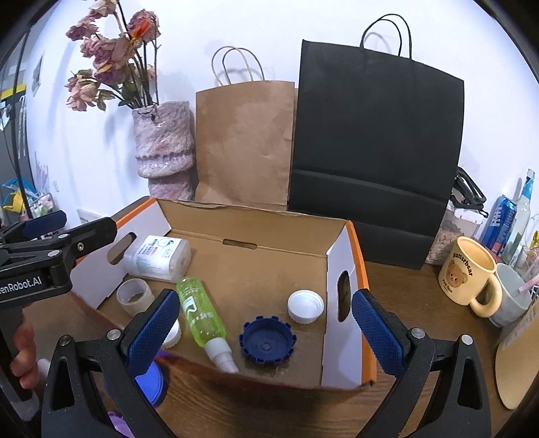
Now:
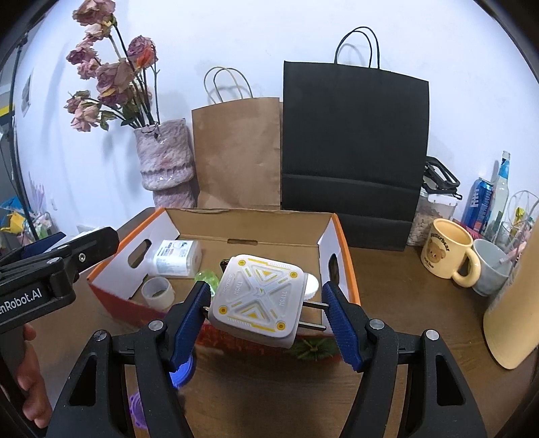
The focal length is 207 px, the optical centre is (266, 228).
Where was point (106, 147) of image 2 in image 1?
[108, 130]
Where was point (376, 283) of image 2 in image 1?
[389, 307]
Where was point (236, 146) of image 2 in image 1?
[241, 134]
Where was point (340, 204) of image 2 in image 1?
[357, 210]
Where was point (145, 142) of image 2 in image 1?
[141, 124]
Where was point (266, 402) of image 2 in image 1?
out of view
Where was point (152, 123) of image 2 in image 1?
[150, 104]
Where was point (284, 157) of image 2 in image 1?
[296, 150]
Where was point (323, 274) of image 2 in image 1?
[330, 292]
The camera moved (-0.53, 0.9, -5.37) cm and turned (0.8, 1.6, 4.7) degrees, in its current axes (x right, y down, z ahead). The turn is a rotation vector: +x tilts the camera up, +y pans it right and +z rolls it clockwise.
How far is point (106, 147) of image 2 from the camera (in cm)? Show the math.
Match in image 1: (108, 130)
Lens distortion: too large to triangulate
Depth ~ 52.0 cm
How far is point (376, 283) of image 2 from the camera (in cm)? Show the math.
Match in image 1: (389, 307)
Lens distortion: too large to triangulate
Depth ~ 28.1 cm
